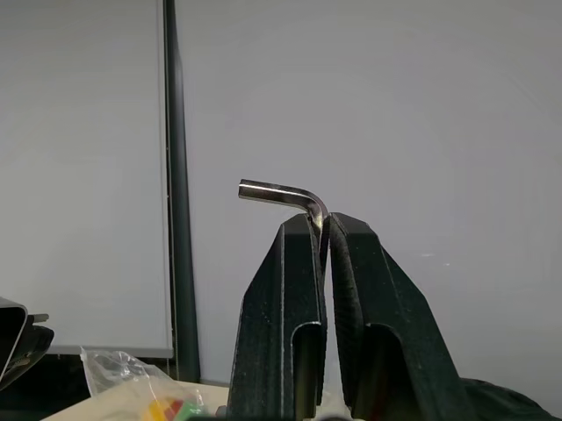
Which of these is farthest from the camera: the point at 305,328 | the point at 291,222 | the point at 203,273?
the point at 203,273

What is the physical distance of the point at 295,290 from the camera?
0.213 ft

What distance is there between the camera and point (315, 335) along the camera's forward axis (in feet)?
0.199

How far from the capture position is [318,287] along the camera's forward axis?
65 mm

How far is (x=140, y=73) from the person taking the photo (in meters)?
0.818

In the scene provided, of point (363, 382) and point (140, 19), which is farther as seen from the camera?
point (140, 19)

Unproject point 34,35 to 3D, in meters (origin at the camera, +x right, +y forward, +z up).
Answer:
(-0.594, 0.839, 0.430)

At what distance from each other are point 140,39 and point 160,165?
30.4cm

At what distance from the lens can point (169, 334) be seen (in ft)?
2.634

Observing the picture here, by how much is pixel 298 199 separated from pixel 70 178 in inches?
35.04

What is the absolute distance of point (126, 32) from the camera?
32.05 inches

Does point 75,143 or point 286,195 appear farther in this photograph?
point 75,143

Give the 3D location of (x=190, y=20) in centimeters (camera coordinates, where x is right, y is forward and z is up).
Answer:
(-20.1, 80.5, 44.5)

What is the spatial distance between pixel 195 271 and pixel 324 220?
744 mm

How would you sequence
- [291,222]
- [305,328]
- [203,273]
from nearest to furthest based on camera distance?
1. [305,328]
2. [291,222]
3. [203,273]

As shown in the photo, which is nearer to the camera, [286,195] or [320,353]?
[320,353]

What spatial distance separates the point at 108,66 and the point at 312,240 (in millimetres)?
921

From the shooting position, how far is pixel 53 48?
2.737 ft

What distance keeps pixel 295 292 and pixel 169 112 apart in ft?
2.710

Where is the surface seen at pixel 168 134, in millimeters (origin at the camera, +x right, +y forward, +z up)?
(-254, 808, 177)

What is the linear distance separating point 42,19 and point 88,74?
18.1cm

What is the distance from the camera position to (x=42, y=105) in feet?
2.754

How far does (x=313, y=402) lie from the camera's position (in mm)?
65
